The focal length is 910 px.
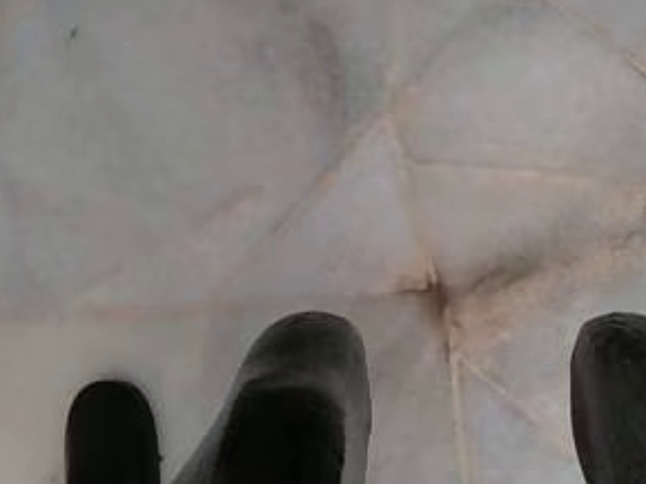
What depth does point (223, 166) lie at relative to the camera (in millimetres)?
717

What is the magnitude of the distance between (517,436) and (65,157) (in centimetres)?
42.4

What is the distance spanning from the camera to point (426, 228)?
2.215 feet

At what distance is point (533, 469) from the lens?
0.627 meters

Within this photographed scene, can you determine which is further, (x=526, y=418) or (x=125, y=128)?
(x=125, y=128)

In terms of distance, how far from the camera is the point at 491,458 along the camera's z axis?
0.634 m

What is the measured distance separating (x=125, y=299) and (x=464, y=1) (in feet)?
1.160

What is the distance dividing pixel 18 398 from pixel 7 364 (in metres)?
0.029

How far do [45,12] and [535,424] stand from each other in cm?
52.4

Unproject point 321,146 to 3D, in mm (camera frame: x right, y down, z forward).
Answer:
(0, -73, 703)

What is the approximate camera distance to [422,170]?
0.683 metres

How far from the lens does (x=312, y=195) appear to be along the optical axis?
69.8cm

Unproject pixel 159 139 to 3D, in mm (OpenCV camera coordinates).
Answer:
(-132, -81, 732)

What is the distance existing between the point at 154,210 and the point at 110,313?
89 mm

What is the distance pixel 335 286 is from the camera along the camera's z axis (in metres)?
0.682

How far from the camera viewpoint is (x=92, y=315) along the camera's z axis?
2.363 ft

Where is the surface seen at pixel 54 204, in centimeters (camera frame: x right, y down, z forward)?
(-22.0, -3.0, 74.3)

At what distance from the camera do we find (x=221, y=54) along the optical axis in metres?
0.733

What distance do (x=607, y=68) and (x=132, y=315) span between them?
16.18 inches

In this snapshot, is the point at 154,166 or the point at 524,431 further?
the point at 154,166
